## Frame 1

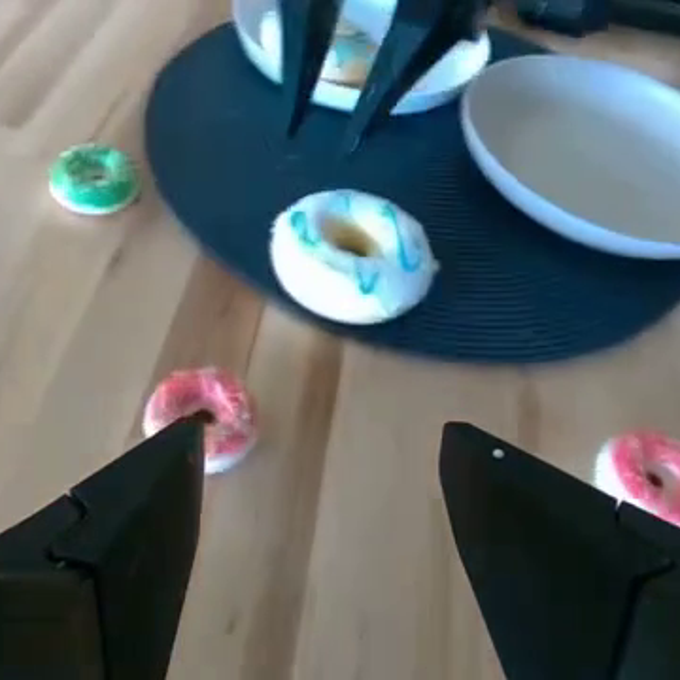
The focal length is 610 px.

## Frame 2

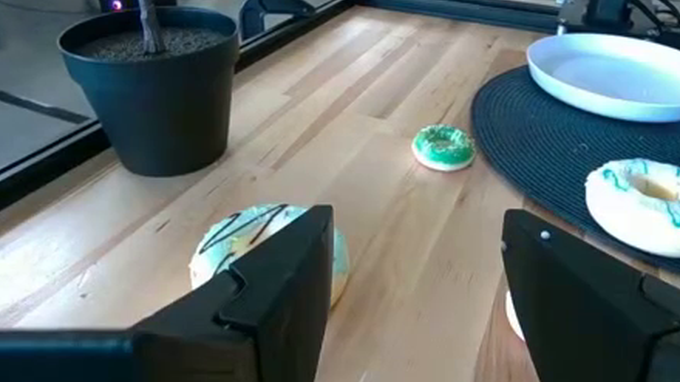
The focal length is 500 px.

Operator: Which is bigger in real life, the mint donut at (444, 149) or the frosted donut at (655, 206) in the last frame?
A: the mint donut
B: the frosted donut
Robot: B
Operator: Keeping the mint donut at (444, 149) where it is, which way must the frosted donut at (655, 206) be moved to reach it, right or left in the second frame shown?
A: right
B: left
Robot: B
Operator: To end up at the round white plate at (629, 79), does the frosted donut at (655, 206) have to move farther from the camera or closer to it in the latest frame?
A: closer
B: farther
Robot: B
